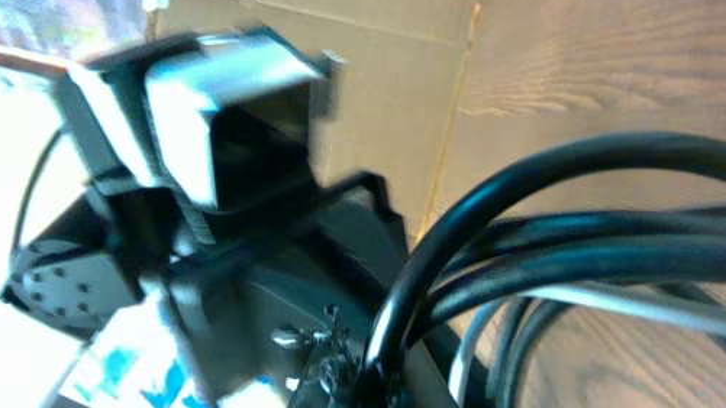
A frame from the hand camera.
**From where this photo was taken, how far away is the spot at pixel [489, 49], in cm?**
Approx. 76.5 cm

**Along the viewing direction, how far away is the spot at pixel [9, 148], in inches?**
Approx. 34.1 in

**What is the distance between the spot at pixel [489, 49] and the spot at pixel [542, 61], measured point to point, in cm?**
Approx. 22.9 cm

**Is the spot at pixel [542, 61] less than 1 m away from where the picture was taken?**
Yes

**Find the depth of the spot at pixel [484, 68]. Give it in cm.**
Approx. 77.2 cm

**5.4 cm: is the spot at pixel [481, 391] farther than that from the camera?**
Yes

